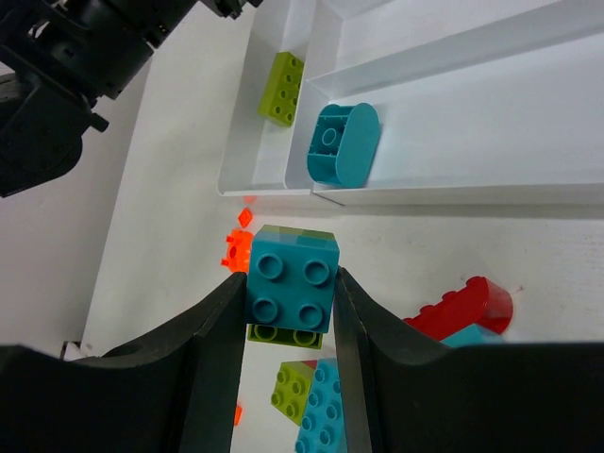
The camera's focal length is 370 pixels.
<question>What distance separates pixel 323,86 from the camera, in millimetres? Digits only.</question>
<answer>322</answer>
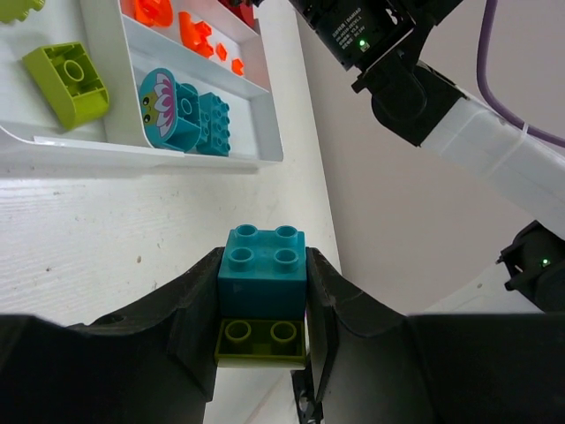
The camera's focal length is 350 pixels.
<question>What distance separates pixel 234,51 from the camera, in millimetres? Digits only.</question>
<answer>470</answer>
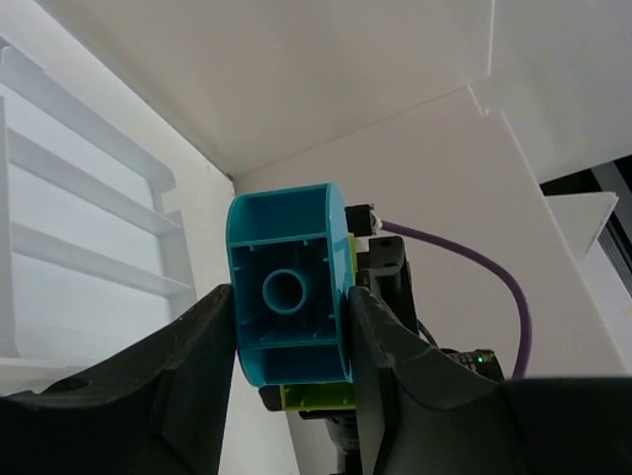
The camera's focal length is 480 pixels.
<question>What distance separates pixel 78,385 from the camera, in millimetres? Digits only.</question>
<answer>74</answer>
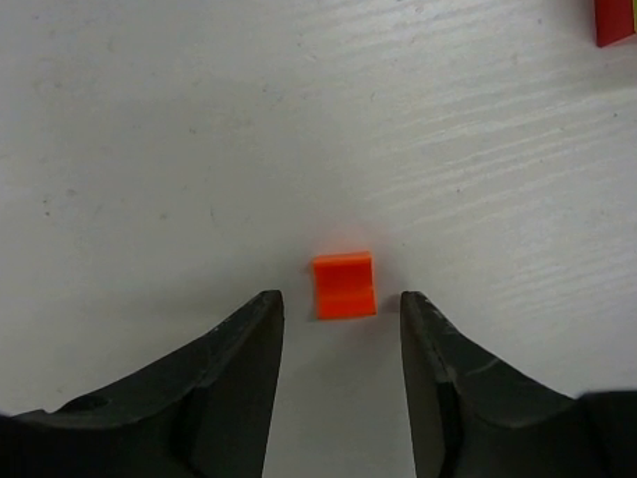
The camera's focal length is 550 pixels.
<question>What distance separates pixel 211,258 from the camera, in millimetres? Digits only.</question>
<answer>155</answer>
